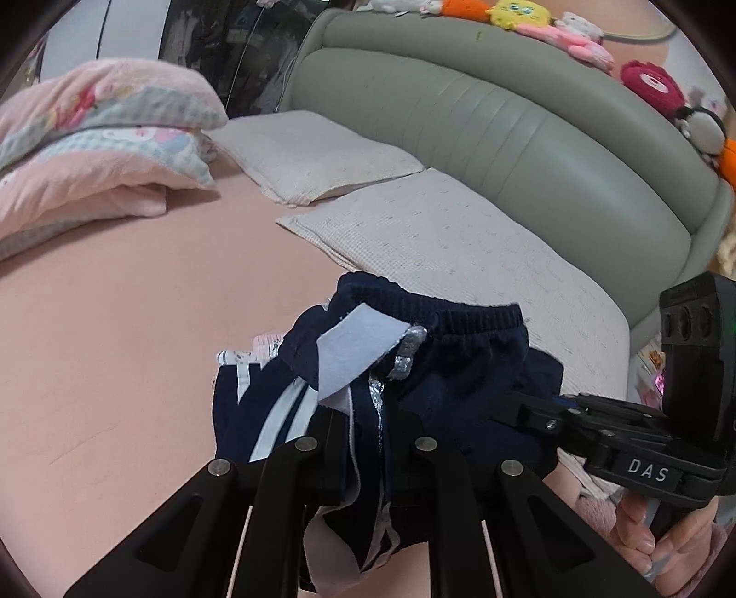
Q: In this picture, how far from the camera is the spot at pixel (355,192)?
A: 51.1 centimetres
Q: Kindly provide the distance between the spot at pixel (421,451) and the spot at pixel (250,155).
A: 75.5 centimetres
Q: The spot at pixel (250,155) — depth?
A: 60.2 centimetres
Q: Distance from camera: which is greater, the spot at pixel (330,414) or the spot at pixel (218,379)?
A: The spot at pixel (218,379)
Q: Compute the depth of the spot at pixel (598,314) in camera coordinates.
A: 39.5 centimetres
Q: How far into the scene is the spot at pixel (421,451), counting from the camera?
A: 7.3 centimetres
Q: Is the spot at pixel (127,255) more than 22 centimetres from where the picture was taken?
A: Yes
